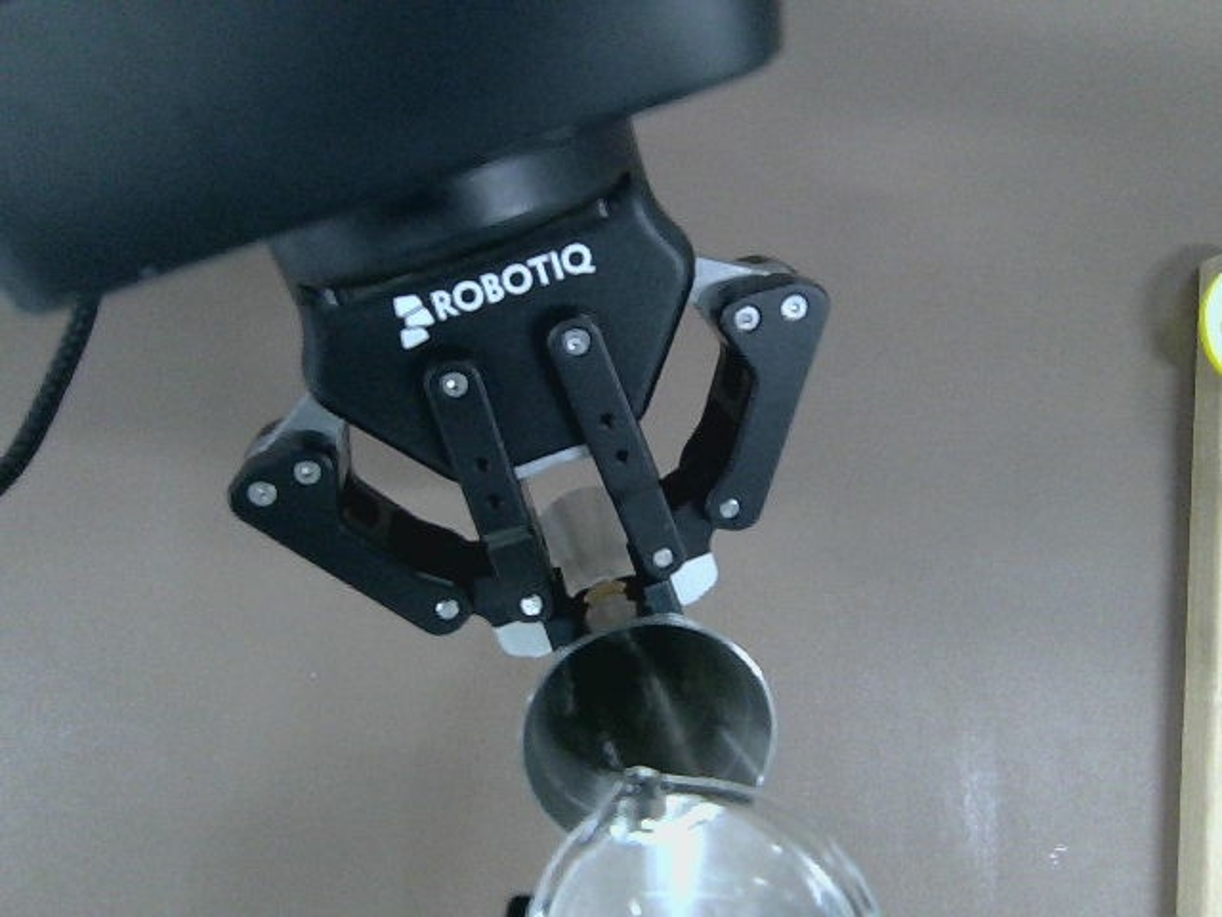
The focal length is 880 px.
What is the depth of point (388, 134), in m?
0.07
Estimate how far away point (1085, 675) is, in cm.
38.2
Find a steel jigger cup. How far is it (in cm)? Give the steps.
Position in the image: (655, 692)
Opposite edges: (521, 744), (766, 686)
Apparent size = sqrt((766 - 521)**2 + (744 - 686)**2) = 252 px
Physical size ~ 4.6 cm
Distance from the camera = focal length * physical size / apparent size = 880 * 4.6 / 252 = 16.1 cm
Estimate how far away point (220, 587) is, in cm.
35.8
